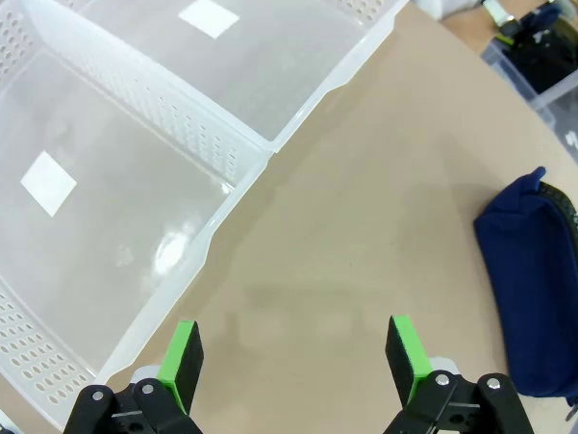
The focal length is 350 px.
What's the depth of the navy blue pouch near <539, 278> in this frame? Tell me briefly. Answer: Somewhere near 24.8cm.
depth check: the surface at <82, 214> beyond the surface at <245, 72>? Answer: No
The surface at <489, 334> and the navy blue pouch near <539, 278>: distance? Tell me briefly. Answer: Looks like 7.3cm.
